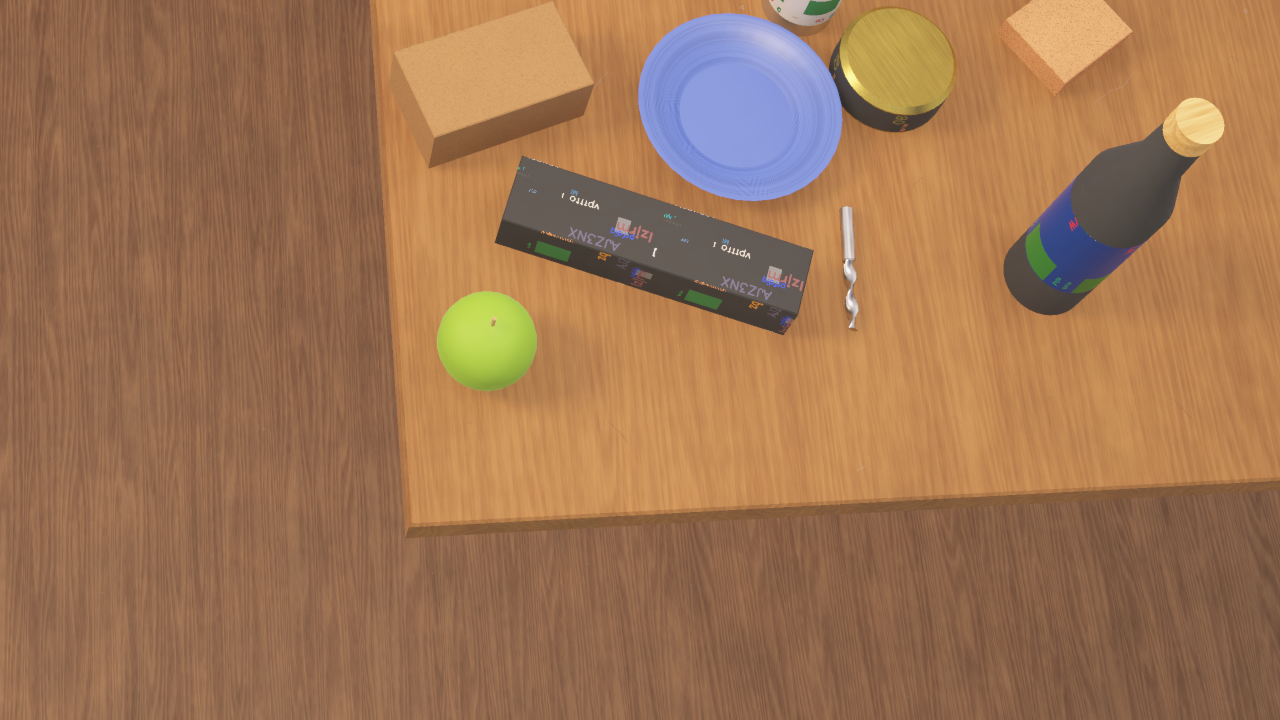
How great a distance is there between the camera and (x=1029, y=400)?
1258 millimetres

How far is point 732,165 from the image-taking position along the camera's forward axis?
127.2 cm

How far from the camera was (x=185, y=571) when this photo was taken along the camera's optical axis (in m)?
2.013

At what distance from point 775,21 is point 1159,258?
0.318 meters

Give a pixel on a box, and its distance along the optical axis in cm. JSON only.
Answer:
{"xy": [654, 246], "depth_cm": 120.1}

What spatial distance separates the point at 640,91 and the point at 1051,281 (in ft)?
0.992

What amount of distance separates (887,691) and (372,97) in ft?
3.041

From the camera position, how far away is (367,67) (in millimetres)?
2264

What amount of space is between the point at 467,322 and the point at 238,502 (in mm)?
985

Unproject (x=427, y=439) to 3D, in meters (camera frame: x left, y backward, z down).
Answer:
(0.133, -1.167, 0.050)

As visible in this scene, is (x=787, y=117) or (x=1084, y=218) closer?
(x=1084, y=218)

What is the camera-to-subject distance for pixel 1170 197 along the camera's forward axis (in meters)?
1.139

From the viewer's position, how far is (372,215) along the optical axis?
2198 millimetres

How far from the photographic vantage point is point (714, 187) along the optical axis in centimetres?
124.8

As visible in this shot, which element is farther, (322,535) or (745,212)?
(322,535)

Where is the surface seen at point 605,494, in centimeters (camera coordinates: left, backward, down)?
(2.2, -117.7, 8.5)

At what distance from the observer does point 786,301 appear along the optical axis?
3.957ft
